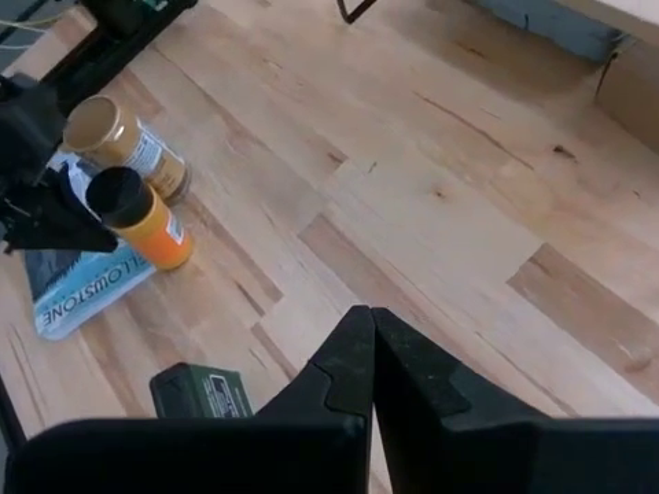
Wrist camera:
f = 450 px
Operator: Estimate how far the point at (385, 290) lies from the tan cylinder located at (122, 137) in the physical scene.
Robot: 10.1 in.
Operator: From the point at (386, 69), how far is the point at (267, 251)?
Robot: 8.6 in.
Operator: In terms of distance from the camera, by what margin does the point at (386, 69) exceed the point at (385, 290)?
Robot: 3.1 in.
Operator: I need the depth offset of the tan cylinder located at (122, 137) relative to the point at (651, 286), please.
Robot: 2.6 in.
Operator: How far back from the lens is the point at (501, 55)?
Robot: 16.1 in.
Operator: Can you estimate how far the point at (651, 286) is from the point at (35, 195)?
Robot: 18.3 in.
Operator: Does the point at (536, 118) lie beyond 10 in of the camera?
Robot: Yes.
